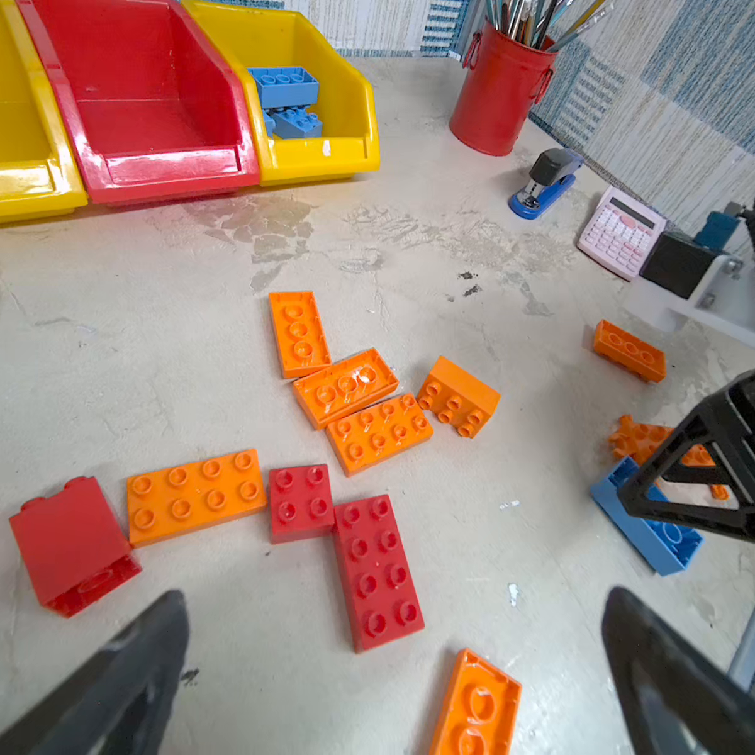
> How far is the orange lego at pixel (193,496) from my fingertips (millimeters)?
161
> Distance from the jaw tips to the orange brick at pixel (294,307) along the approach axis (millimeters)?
229
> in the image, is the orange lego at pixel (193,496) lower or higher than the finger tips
higher
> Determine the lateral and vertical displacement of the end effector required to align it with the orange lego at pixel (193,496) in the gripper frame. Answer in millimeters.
101 left / 67 down
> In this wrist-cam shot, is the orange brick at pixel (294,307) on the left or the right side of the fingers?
left
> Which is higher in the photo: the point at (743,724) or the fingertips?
the fingertips
